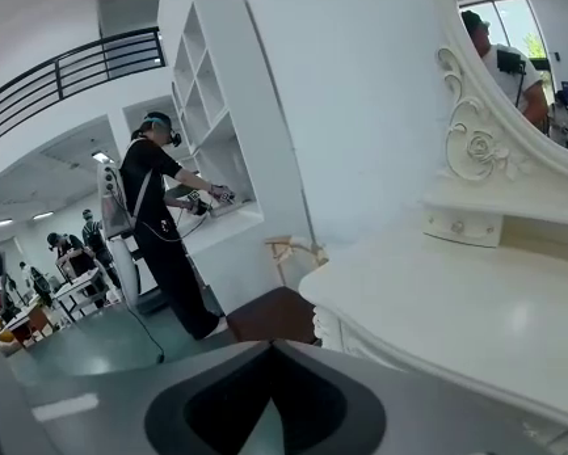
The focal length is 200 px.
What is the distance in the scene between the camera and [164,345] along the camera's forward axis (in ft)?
4.379

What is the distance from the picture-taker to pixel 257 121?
0.889m

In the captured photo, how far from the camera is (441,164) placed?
1.604 ft

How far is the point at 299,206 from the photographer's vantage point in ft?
3.532

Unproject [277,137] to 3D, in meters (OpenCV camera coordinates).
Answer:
(-0.030, -0.452, 0.956)

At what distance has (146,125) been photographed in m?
1.104

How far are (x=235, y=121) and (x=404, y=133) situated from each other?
674mm

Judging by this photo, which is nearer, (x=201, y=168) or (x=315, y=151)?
(x=315, y=151)

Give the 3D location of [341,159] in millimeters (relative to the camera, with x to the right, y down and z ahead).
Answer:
(238, -283, 795)

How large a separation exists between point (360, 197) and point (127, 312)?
2.802m

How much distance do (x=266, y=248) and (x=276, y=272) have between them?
0.478 ft

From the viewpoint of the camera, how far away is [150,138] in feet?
3.659

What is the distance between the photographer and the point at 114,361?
122.9 centimetres

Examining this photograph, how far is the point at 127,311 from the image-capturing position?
6.437 feet

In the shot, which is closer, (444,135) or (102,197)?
(444,135)

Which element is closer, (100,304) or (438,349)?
(438,349)

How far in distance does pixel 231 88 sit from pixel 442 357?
3.587 feet

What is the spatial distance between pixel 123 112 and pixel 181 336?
118.14 inches

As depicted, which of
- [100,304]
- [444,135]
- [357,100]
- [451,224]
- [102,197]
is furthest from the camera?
[100,304]

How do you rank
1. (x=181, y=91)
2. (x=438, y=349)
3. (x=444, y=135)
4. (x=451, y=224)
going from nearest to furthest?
(x=438, y=349) < (x=451, y=224) < (x=444, y=135) < (x=181, y=91)

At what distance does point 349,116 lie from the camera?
68.2 cm

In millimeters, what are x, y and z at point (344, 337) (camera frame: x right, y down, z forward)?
(116, 204, 330)

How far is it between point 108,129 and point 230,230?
2967 millimetres
